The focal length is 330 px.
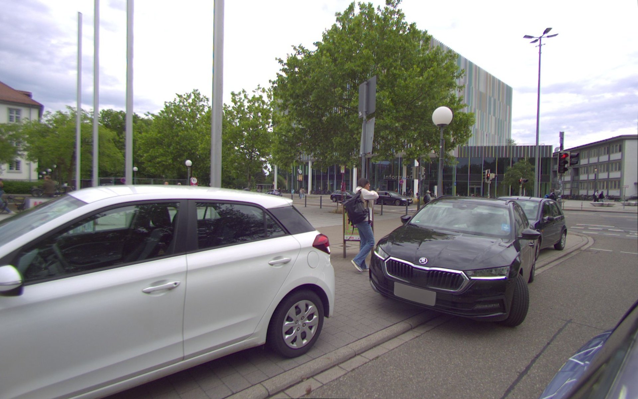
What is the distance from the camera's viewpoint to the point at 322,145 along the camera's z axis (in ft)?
60.2

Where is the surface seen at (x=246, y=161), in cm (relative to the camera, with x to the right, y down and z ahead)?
(-603, -288, 2901)

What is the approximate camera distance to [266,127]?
26.3 m

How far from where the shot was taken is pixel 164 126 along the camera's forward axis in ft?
123

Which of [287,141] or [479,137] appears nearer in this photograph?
[287,141]

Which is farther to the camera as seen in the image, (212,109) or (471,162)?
(471,162)

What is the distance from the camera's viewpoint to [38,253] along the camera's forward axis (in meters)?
2.82

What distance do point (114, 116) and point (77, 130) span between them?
4573 cm

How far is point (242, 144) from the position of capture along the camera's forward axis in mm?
28528

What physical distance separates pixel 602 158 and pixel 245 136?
238ft

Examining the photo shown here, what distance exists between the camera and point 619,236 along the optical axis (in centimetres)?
1218

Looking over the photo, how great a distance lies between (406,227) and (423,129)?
503 inches

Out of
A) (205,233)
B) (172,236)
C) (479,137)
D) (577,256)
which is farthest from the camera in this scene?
(479,137)

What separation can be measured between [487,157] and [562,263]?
64219 mm

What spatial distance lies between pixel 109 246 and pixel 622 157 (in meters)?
79.8

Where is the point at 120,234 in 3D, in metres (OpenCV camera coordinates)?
(-1.94, 0.37, 3.30)

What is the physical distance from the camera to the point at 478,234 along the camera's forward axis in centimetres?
431

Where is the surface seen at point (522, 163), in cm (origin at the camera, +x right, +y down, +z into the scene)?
(2882, -429, 4565)

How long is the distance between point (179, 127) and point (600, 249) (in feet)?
118

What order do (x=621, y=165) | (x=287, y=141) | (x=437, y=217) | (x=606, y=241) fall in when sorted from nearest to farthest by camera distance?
(x=437, y=217)
(x=606, y=241)
(x=287, y=141)
(x=621, y=165)

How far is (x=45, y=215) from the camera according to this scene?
205 cm

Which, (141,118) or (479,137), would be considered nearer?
(141,118)

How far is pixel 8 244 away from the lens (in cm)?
179
